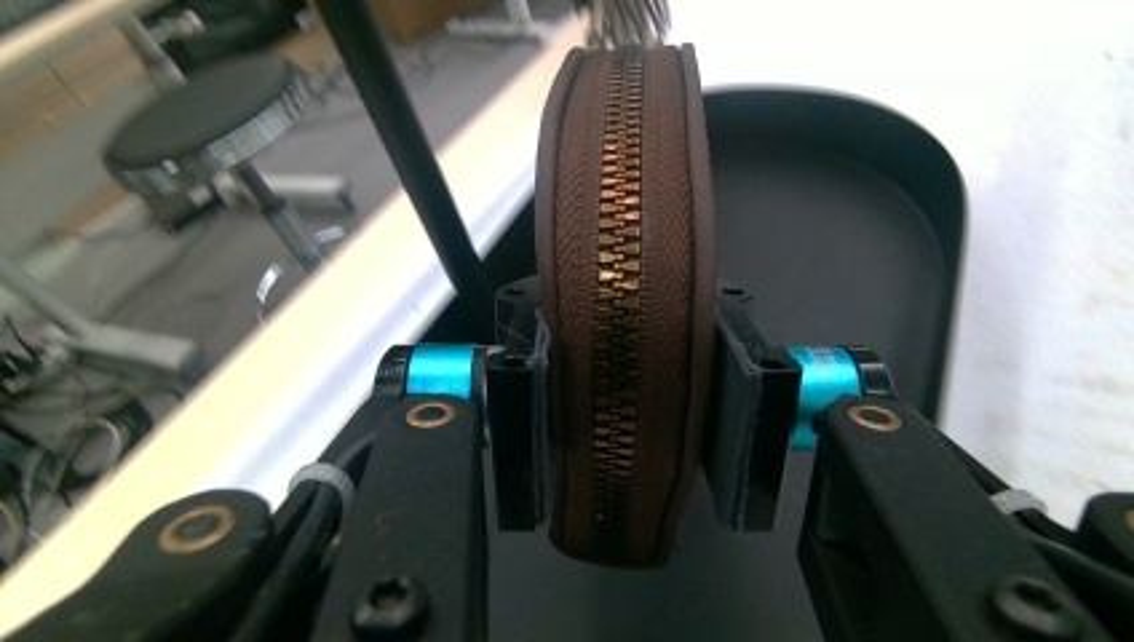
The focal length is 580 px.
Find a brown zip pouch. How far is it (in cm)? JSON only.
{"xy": [624, 188], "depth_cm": 8.2}
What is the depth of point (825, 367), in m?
0.085
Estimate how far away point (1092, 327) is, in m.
0.177
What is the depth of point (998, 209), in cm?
21.6
